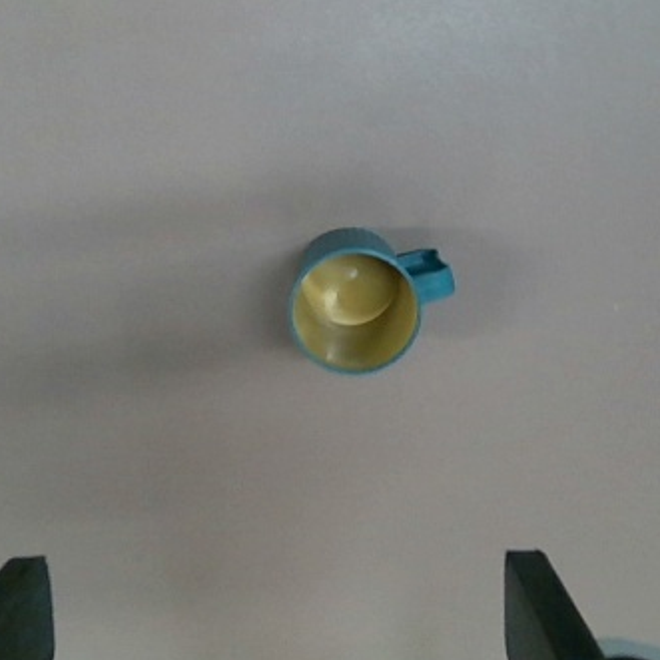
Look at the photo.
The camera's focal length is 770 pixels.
fingertips to the cup, forward component along the gripper's pointing direction only? Tell me briefly. The cup: 0.408m.
Looking at the image, how far left or right of the fingertips is the cup? Tell me briefly. Maybe 0.035m right.
Left or right: where is the handle relative to the jaws? Tell me briefly. My answer: right.
The handle — how far ahead of the fingertips along the approach axis? Tell me briefly. 0.350m from the fingertips.
